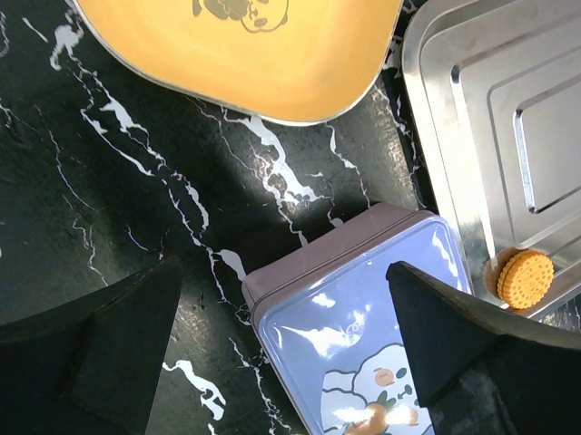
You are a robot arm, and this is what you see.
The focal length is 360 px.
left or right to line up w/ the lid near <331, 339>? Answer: Right
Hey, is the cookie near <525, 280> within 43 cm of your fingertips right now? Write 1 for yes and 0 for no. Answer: 1
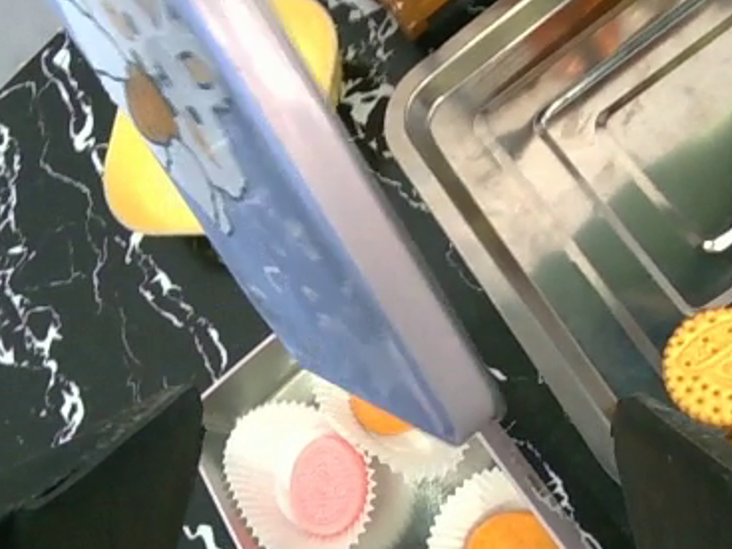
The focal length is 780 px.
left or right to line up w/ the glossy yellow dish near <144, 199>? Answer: Left
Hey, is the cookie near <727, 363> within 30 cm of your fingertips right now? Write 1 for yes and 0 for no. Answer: 1
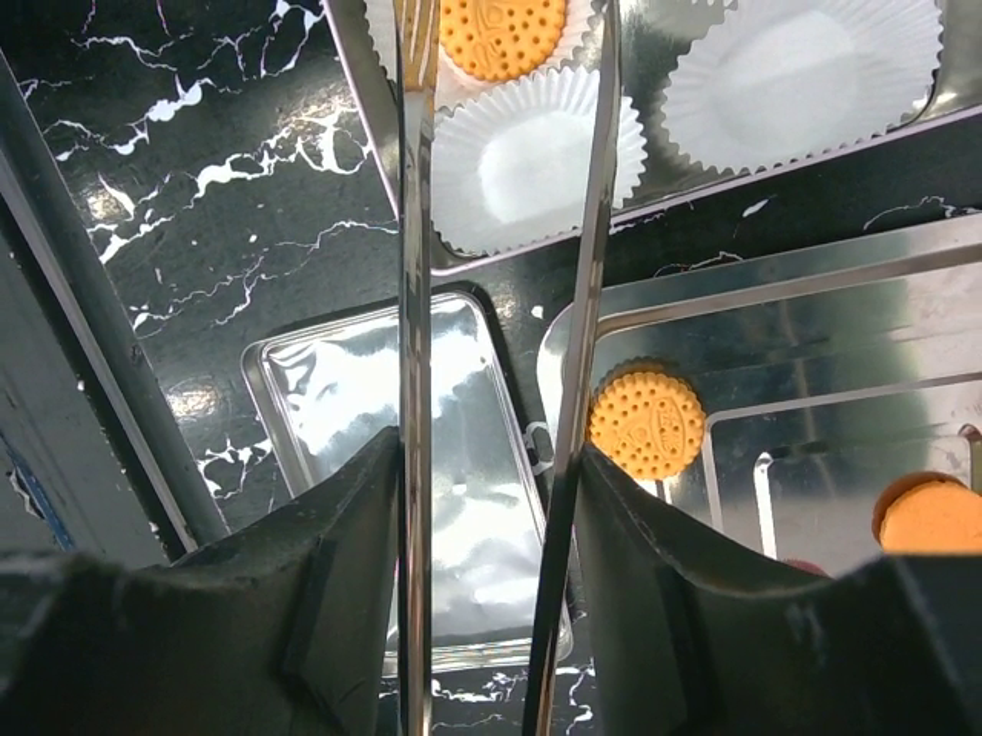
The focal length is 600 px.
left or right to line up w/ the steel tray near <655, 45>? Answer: Right
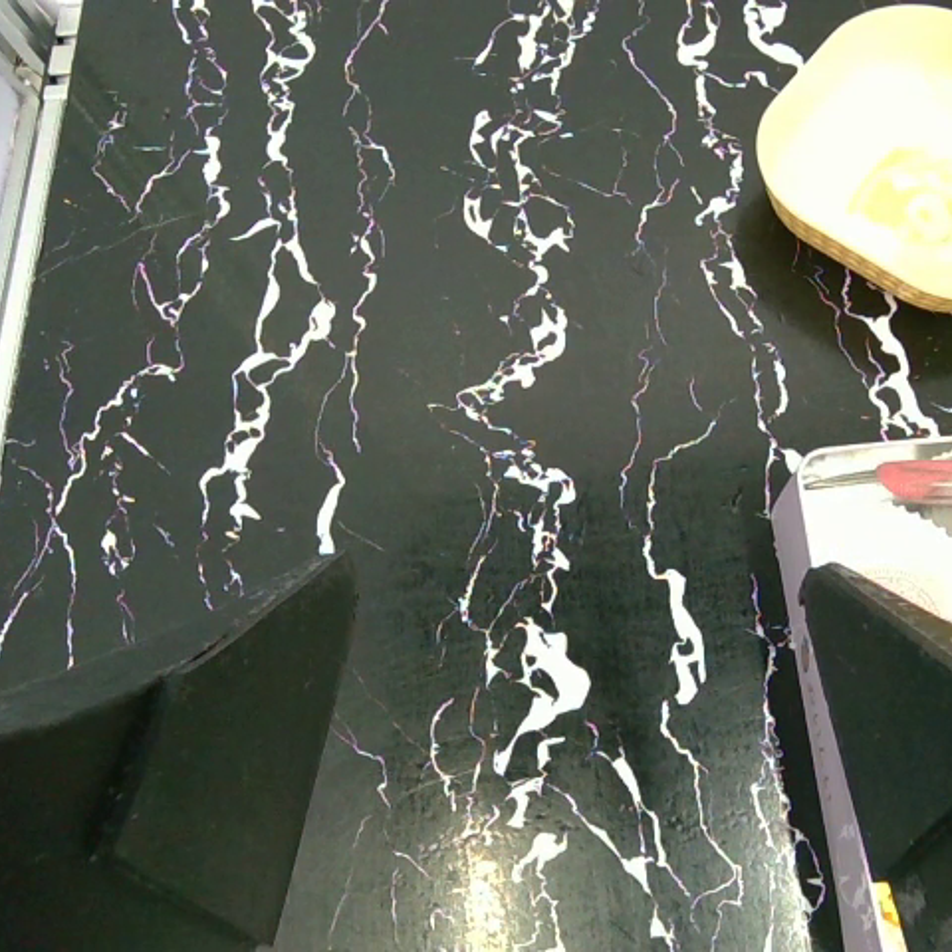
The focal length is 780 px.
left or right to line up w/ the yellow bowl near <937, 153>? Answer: Right
